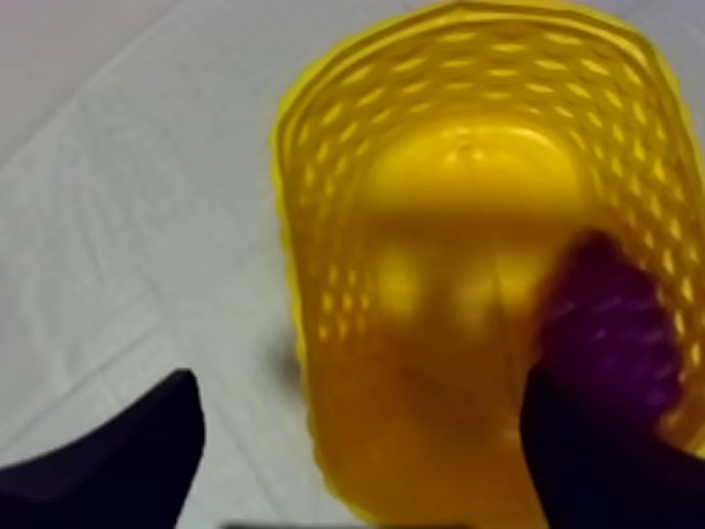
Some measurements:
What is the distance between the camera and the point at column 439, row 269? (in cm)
30.9
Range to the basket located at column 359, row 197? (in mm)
307
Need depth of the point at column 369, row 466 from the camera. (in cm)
22.6
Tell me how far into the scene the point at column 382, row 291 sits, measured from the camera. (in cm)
31.1
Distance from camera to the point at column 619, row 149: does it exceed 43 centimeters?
nope
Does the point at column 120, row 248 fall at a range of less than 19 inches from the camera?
yep
